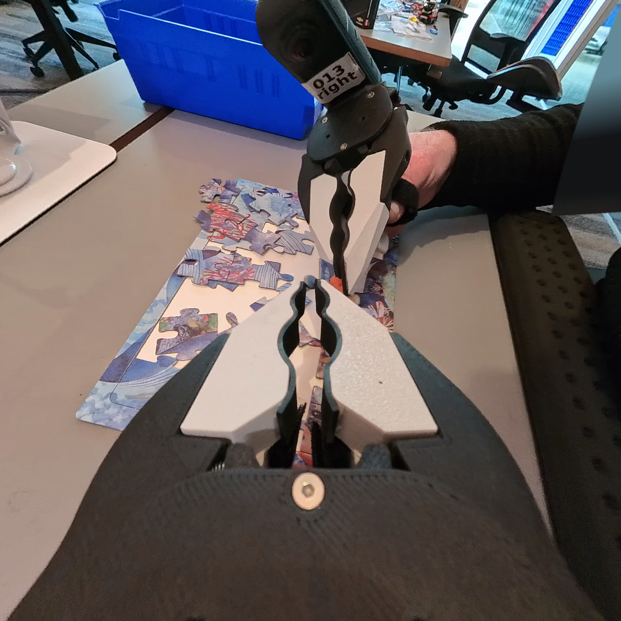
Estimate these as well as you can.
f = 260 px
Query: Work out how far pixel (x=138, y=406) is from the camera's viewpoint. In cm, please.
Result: Somewhere near 19 centimetres.
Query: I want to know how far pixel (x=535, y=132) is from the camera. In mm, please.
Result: Close to 290 millimetres.
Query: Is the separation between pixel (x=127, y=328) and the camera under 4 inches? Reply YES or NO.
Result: NO
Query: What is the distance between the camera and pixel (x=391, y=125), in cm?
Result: Somewhere near 18 centimetres.
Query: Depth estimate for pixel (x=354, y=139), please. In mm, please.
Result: 193 millimetres, roughly.
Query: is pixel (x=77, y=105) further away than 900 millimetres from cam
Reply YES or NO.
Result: NO
